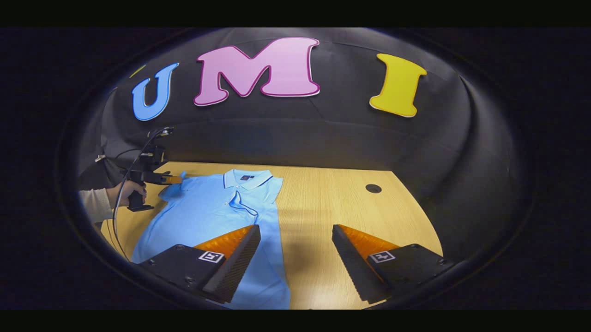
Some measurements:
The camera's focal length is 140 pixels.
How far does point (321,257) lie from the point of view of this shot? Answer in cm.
Point (321,257) sits about 23.7 cm away.

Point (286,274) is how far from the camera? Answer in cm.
Roughly 20.1 cm from the viewpoint.

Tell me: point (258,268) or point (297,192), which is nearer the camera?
Point (258,268) sits closer.

